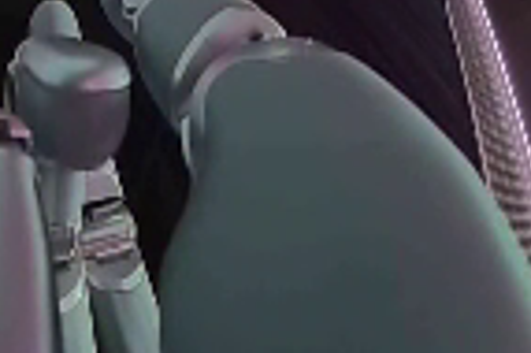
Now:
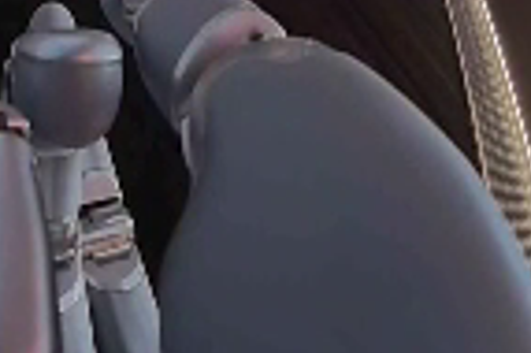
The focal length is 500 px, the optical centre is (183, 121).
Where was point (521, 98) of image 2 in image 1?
[524, 109]
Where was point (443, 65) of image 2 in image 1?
[444, 74]
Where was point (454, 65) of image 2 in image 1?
[456, 74]
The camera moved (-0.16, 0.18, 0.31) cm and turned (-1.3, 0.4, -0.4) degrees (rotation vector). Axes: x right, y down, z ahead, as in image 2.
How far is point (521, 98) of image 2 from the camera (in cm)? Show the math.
Match in image 1: (524, 109)
Lens distortion: too large to triangulate
Estimated depth ≈ 190.2 cm
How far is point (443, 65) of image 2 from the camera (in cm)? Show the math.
Match in image 1: (444, 74)
Lens distortion: too large to triangulate
Estimated depth ≈ 214.8 cm
